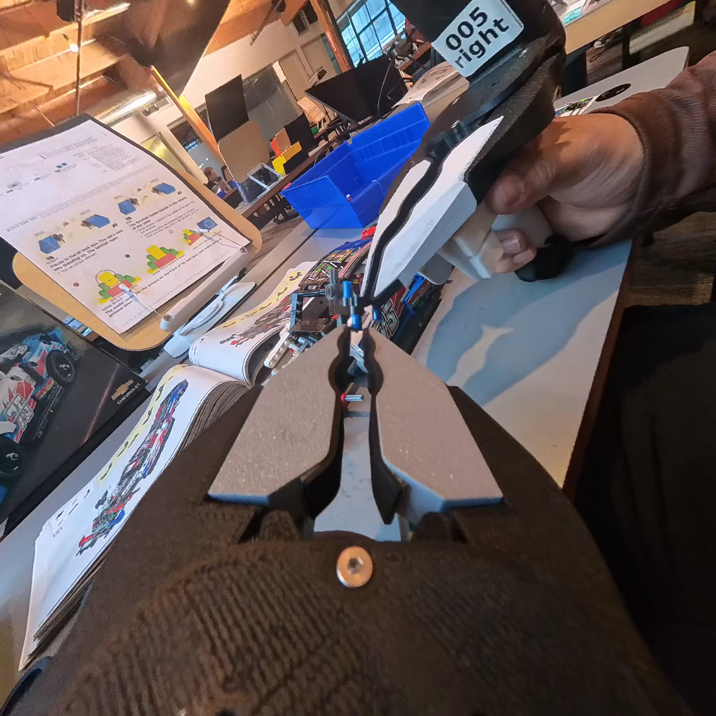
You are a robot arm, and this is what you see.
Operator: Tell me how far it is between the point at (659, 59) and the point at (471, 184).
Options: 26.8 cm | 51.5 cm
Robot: 51.5 cm
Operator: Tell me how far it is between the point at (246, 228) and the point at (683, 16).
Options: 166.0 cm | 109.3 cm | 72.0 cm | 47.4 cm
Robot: 72.0 cm
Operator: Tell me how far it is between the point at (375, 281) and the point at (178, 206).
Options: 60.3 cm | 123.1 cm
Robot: 60.3 cm
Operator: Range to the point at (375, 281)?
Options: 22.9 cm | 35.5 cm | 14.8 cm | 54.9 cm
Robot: 14.8 cm
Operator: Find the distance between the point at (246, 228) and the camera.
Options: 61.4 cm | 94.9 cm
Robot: 61.4 cm
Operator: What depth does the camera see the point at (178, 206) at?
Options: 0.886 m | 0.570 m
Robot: 0.570 m
